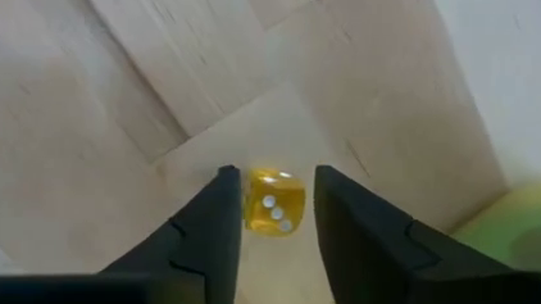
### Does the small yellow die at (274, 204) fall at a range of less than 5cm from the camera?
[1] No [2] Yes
[1]

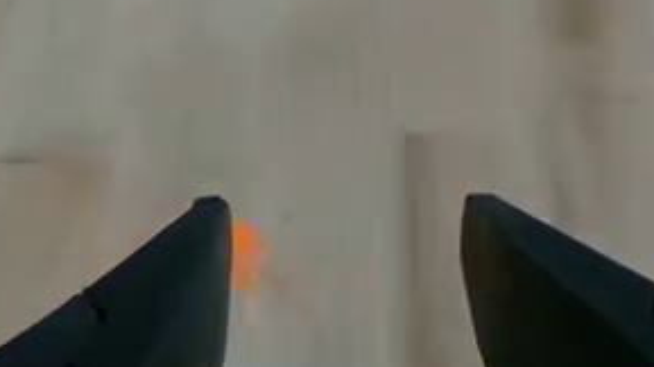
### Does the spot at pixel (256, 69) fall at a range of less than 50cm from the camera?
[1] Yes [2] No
[1]

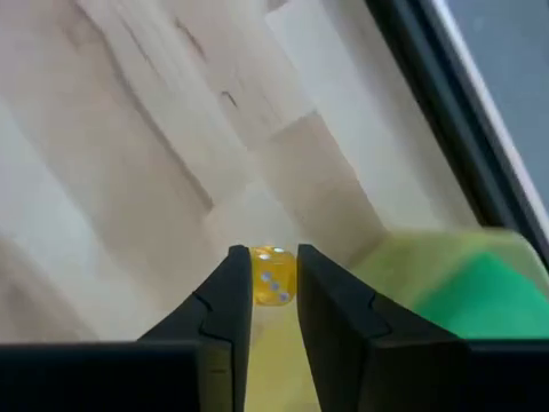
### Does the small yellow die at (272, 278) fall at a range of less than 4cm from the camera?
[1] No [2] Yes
[1]

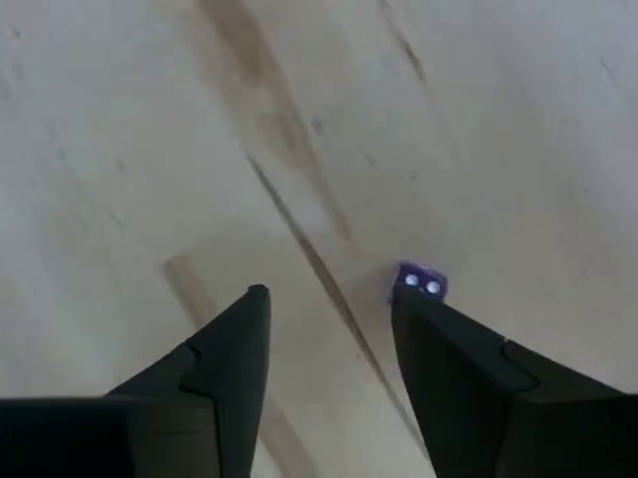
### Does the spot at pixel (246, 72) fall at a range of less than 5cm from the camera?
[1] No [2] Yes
[1]

